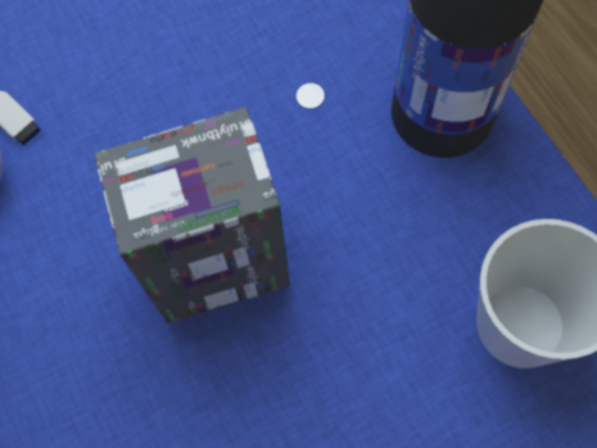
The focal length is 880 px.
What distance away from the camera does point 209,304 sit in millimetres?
596

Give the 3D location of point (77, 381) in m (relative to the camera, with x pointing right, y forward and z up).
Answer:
(-0.151, 0.594, -0.108)

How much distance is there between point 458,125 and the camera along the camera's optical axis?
595mm

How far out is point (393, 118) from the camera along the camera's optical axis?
2.130 feet

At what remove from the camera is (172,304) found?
22.46 inches

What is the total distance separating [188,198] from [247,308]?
157mm

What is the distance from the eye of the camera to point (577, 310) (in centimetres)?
57.3

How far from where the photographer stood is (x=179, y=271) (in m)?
0.515

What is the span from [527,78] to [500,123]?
0.186 meters

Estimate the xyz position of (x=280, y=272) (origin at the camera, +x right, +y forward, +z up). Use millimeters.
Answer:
(-12, 579, -32)

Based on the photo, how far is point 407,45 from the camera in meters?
0.548

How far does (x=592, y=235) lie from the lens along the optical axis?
52.4 cm

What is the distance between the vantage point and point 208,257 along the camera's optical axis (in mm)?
509

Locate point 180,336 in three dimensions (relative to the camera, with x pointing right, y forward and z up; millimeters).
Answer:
(-82, 604, -78)
